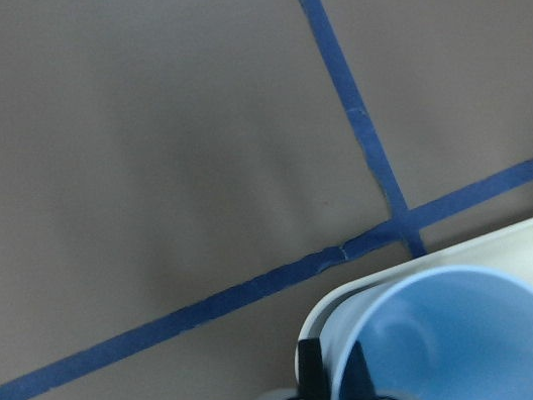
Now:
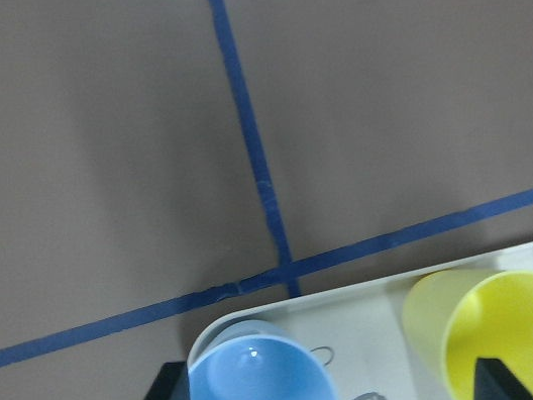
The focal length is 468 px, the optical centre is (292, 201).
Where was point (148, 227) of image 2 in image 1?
[214, 185]
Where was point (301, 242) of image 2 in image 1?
[416, 184]
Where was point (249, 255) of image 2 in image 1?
[351, 207]
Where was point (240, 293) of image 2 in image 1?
[347, 259]
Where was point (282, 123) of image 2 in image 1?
[370, 32]
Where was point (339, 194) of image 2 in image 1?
[457, 115]
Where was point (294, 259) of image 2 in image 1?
[410, 206]
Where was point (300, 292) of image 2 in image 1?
[425, 248]
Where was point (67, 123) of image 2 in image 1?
[92, 60]
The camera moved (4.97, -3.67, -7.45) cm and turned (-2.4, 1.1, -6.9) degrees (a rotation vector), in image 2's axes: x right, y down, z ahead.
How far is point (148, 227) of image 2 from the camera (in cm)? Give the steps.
Match in image 1: (214, 185)
Lens distortion: small
Without the rotation = (214, 185) rotated by (2.4, -1.1, 6.9) degrees = (208, 155)
Disparity in y = 155 − 227 = -72 px
Pixels from centre = 155 − 201 = -46 px
Depth = (focal length × move down − pixels from centre × move ahead) / disparity = (468 × (-3.67) − (-46) × (-7.45)) / (-72) = (-1717.56 − 342.7) / (-72) = -2060.26 / (-72) = 28.6 cm
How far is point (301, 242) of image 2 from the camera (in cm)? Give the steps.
Match in image 1: (416, 184)
Lens distortion: small
Without the rotation = (416, 184) rotated by (2.4, -1.1, 6.9) degrees = (409, 179)
Disparity in x = 409 − 301 = 108 px
Pixels from centre = 409 − 292 = 117 px
Depth = (focal length × move right − pixels from centre × move ahead) / disparity = (468 × 4.97 − 117 × (-7.45)) / 108 = (2325.96 − (-871.65)) / 108 = 3197.61 / 108 = 29.6 cm
